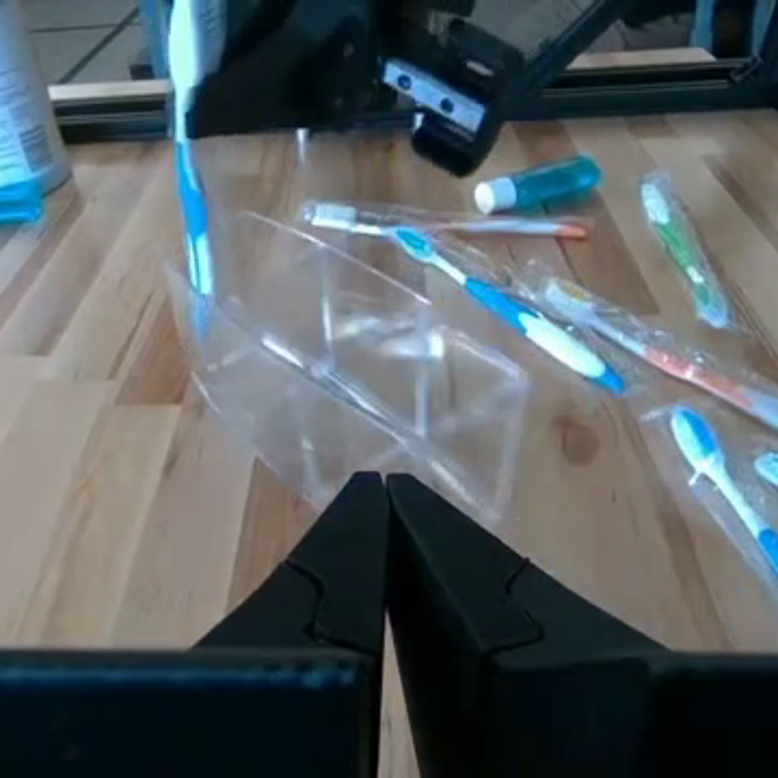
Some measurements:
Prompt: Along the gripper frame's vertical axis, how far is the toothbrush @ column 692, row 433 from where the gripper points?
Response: You'd move 6.7 centimetres down.

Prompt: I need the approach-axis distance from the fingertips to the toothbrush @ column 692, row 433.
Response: It's 19.2 centimetres.

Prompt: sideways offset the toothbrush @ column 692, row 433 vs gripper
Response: 15.9 centimetres to the right or so.

